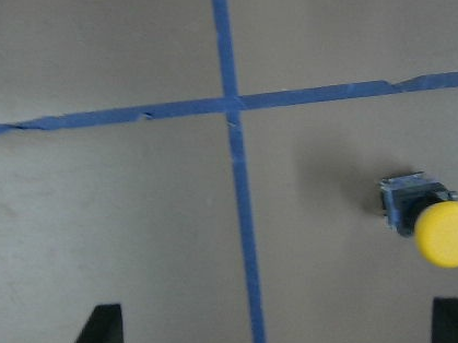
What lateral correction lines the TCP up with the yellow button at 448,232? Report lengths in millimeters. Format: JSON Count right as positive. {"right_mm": 105}
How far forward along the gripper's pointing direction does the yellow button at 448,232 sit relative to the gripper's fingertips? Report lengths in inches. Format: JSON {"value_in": 4.7}
